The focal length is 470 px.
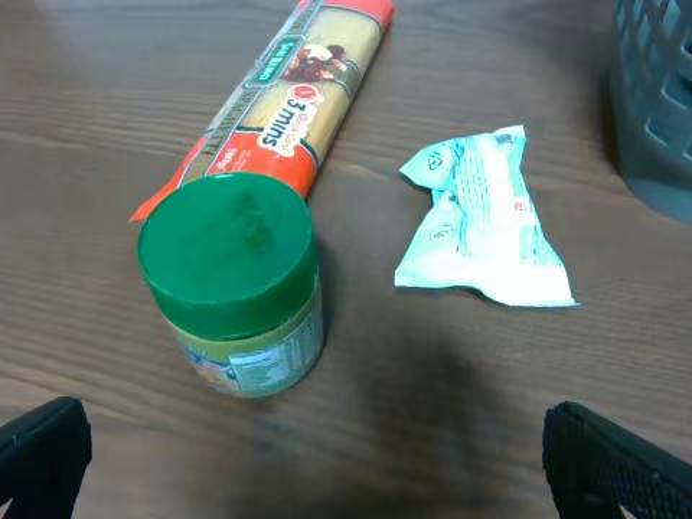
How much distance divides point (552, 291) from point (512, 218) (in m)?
0.04

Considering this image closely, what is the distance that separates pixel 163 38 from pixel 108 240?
26.0cm

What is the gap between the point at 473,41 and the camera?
422 millimetres

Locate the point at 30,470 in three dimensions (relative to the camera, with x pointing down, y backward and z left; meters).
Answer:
(0.036, -0.075, 0.053)

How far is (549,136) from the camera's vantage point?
33.6cm

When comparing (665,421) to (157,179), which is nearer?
(665,421)

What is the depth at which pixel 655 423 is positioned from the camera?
0.21 meters

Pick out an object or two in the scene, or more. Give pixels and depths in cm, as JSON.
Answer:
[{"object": "light blue packet", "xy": [485, 216], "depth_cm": 23.1}, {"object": "green-lidded jar", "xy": [231, 281], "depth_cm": 15.7}]

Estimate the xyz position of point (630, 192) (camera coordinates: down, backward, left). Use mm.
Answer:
(-41, -300, -175)

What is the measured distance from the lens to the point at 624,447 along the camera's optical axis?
7.4 cm

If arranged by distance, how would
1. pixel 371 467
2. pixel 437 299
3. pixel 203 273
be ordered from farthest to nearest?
pixel 437 299, pixel 371 467, pixel 203 273

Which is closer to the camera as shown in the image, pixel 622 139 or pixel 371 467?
pixel 371 467

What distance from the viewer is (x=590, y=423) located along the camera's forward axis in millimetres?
83

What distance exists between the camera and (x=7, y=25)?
46.7cm

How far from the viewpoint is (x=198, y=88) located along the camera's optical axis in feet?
1.25

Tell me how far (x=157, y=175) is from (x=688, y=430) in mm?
323

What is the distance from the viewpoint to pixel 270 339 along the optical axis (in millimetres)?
175

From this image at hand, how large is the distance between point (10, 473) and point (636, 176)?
13.07 inches
